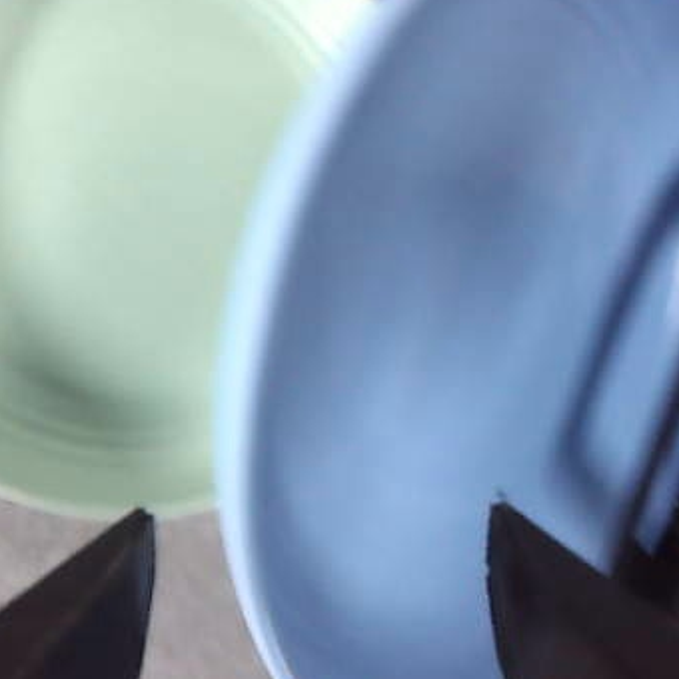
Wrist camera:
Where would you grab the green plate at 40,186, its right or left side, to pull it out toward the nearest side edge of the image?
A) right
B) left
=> B
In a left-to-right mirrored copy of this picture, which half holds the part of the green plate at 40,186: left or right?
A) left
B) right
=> B
